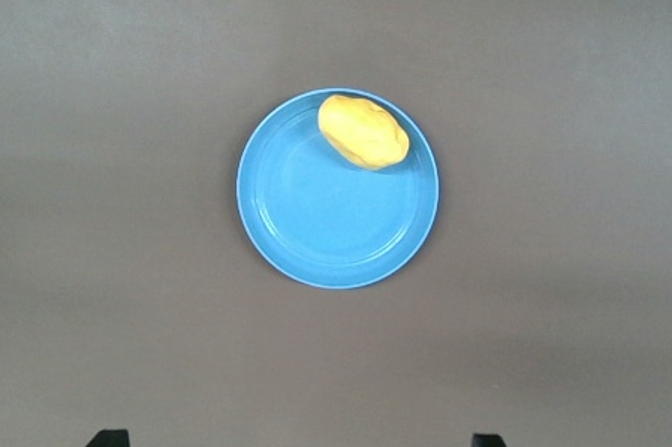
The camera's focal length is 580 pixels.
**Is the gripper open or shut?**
The gripper is open, with its two fingers wide apart.

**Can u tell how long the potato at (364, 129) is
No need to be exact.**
about 0.09 m

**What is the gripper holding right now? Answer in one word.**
Nothing

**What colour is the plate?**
The plate is blue.

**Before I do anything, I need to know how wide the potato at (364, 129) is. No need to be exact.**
about 0.06 m

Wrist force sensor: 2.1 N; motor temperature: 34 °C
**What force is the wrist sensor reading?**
2.1 N

